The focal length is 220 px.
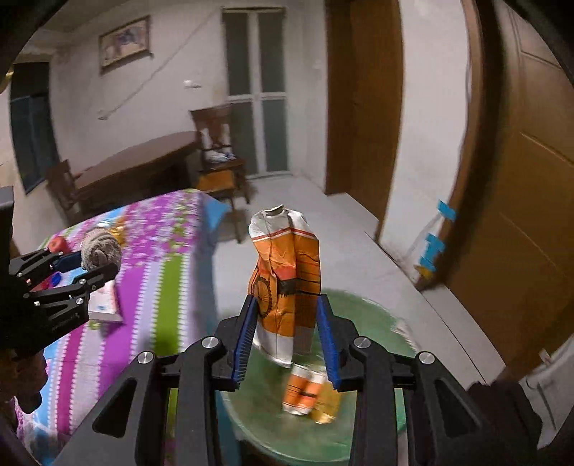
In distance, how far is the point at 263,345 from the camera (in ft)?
0.388

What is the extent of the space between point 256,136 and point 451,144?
2.040m

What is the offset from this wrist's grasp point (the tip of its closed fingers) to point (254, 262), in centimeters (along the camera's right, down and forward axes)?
(-21.4, 7.9, 131.4)

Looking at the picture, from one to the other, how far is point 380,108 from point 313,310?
69.70 inches

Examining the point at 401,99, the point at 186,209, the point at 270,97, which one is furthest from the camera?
the point at 270,97

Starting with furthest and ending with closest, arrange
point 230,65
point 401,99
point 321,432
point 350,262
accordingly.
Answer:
point 230,65, point 350,262, point 401,99, point 321,432

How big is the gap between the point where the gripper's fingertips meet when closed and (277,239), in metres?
0.044

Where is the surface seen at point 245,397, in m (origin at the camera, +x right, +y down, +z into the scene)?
(-0.054, 0.202, 0.238)

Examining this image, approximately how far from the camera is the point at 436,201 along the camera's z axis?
0.929m

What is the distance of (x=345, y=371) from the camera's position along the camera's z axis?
0.217 feet

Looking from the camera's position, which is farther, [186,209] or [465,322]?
[465,322]

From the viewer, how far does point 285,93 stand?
200.7 centimetres

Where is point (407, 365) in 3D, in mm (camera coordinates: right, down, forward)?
(47, 47, 67)

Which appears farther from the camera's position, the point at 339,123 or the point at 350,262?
the point at 339,123

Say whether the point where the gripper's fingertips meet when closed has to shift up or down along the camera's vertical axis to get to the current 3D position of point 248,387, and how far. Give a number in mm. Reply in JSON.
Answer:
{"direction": "down", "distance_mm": 166}

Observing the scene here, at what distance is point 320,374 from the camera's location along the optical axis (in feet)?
1.047

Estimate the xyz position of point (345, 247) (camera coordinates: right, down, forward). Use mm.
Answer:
(419, 18, 1534)

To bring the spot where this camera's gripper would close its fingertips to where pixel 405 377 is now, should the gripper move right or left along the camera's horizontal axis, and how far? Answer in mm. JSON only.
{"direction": "right", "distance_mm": 42}

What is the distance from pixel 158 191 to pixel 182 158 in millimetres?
373

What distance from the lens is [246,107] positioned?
202.5 centimetres

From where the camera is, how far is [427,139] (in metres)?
0.859

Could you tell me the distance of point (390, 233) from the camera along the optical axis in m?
1.367

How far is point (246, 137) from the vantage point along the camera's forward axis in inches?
88.34

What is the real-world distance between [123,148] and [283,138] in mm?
1847

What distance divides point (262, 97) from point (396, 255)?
2.054m

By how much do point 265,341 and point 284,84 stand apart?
2.582 meters

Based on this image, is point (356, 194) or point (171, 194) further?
point (356, 194)
